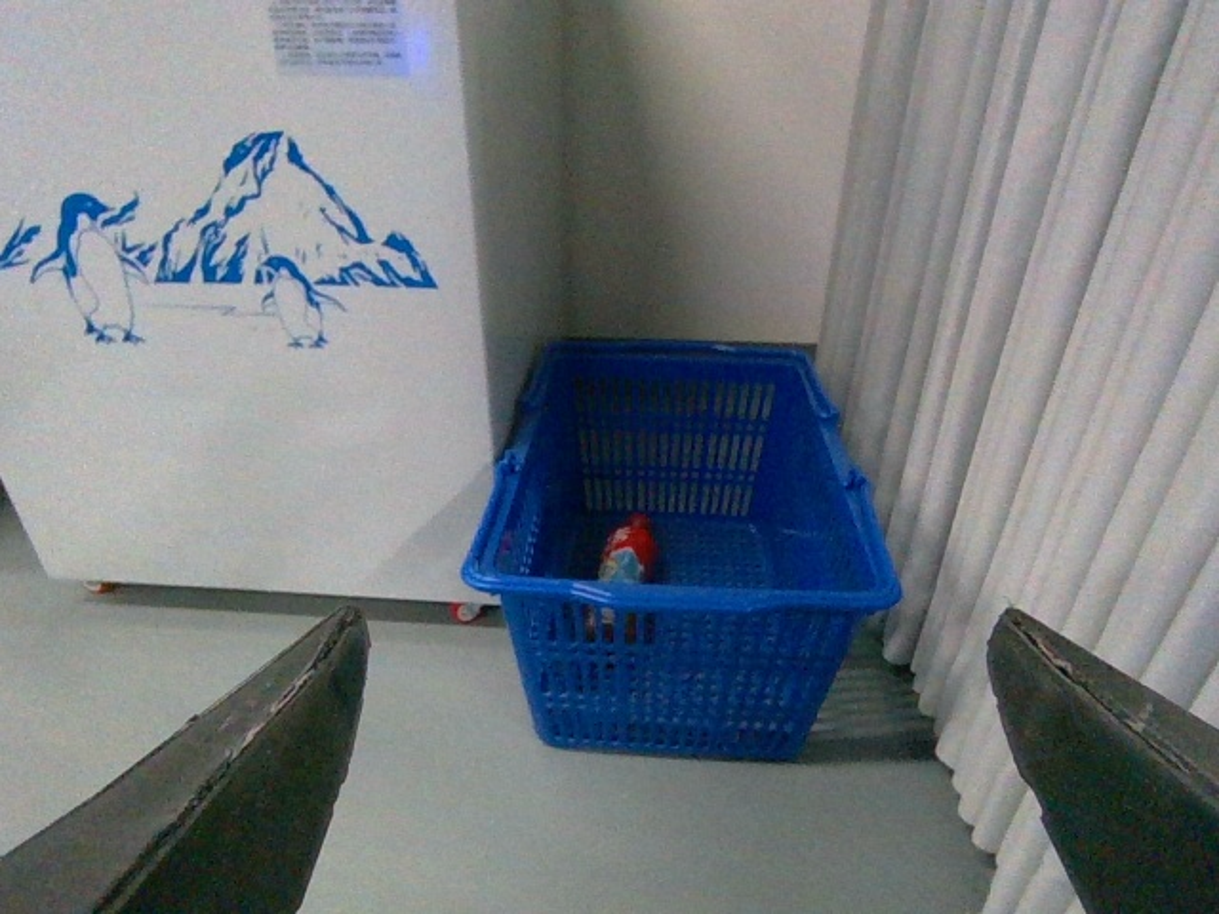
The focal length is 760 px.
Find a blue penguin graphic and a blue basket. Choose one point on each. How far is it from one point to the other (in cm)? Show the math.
Blue penguin graphic: at (96, 267), depth ≈ 64.9 cm
Blue basket: at (713, 657), depth ≈ 66.3 cm
Difference in the image plane ≈ 63.3 cm
Depth difference = 66.3 − 64.9 = 1.4 cm
Distance = √(difference in the image plane² + depth difference²) = √(63.3² + 1.4²) = 63.3 cm
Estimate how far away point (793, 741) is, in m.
0.720
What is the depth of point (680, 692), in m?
0.694
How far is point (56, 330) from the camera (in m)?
0.684
